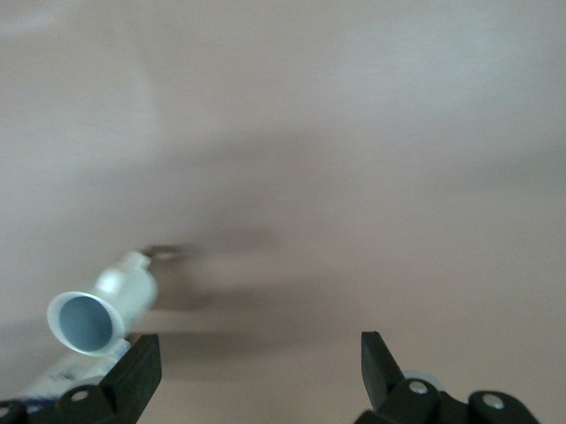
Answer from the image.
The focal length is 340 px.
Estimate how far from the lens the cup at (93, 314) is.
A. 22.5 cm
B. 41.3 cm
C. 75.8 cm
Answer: B. 41.3 cm
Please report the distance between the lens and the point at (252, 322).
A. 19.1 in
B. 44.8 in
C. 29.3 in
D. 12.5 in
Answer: A. 19.1 in
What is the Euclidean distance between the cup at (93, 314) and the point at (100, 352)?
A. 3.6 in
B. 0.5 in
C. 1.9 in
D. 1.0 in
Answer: C. 1.9 in
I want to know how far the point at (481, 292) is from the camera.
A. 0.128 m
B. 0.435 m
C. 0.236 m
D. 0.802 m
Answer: B. 0.435 m
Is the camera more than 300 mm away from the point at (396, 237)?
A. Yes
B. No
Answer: A. Yes
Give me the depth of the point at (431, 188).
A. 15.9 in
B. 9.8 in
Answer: A. 15.9 in
